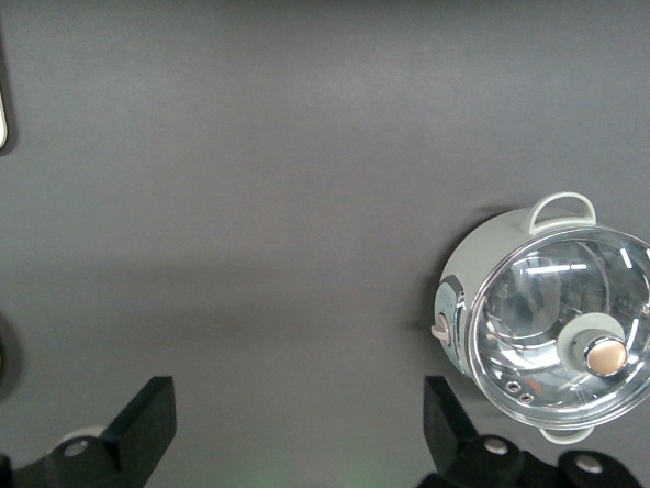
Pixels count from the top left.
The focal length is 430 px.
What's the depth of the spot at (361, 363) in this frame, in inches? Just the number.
24.6

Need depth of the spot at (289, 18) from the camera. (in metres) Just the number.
0.515

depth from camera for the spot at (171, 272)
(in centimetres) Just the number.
58.9

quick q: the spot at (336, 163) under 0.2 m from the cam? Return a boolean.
false

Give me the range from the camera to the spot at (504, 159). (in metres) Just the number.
0.558

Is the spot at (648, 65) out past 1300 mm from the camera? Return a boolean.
false

